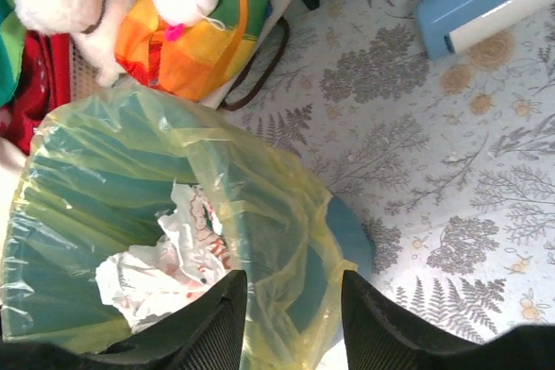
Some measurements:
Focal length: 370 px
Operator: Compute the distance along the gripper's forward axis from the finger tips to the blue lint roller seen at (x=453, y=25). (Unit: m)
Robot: 0.28m.
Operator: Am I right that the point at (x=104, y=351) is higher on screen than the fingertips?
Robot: No.
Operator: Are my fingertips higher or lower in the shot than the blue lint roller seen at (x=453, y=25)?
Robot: Lower.
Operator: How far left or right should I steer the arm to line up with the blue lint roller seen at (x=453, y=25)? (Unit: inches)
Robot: 6in right.
